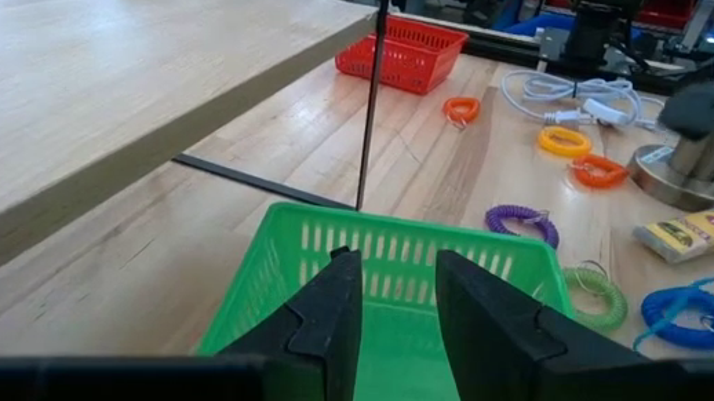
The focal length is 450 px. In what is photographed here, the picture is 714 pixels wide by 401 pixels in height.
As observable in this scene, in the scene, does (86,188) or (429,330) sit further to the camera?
(429,330)

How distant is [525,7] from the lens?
3.139m

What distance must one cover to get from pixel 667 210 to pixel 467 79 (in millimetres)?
307

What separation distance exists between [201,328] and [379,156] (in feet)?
0.754

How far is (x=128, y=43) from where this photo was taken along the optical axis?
0.586ft

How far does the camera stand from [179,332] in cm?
24.7

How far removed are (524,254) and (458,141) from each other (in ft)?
0.771

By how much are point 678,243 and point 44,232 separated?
37.2 cm

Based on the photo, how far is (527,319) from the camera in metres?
0.069

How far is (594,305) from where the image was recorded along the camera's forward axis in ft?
0.931

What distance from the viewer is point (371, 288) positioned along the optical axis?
0.265 m

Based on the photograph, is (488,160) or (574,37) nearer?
(488,160)

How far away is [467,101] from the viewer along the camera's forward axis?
526 mm

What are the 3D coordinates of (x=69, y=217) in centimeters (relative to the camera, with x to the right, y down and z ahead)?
(-7.0, 0.4, 10.8)

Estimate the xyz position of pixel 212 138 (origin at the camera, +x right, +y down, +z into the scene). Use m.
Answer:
(-0.136, -0.059, 0.423)

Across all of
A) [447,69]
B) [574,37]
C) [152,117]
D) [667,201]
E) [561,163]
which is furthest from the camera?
[574,37]

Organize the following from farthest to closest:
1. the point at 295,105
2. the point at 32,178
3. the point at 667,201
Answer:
the point at 295,105 > the point at 667,201 > the point at 32,178

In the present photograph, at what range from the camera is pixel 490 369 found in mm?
73

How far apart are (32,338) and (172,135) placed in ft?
0.597

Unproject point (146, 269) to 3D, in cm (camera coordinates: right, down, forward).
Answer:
(-13.3, 4.4, 28.2)

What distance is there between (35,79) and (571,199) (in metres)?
0.380

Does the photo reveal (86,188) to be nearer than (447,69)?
Yes

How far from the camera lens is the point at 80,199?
0.109m
